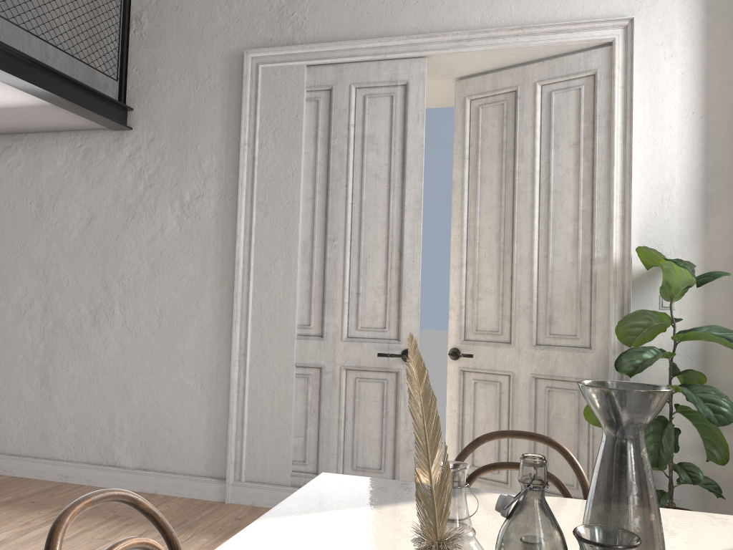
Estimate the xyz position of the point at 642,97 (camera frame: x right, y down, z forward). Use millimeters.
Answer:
(1537, -1017, 3536)

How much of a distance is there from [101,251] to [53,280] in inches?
17.4

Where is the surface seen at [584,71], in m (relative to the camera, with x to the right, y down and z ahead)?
(1.27, -1.21, 3.69)

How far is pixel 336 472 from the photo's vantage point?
12.8 ft

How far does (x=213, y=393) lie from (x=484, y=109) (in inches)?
100

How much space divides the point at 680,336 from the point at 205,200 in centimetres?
295

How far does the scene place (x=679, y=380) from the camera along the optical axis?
3319 mm

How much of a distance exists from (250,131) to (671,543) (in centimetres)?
351

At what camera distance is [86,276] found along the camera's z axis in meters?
4.44

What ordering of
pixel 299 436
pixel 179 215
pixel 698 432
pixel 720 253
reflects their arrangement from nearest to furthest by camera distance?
pixel 698 432 → pixel 720 253 → pixel 299 436 → pixel 179 215

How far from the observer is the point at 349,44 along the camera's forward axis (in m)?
3.98

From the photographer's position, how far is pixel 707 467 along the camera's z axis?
335 cm

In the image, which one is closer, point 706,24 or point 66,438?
point 706,24

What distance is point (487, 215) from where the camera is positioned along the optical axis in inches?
160

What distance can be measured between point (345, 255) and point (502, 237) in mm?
989

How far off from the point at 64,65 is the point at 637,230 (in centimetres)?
405

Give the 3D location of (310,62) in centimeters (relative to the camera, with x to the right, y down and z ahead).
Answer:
(-36, -140, 407)

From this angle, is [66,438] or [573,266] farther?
[66,438]

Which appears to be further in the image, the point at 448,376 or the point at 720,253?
the point at 448,376

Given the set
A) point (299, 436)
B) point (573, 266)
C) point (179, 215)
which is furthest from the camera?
point (179, 215)

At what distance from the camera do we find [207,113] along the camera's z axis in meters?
4.26

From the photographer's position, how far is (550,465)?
12.2 ft

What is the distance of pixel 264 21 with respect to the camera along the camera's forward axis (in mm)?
4183
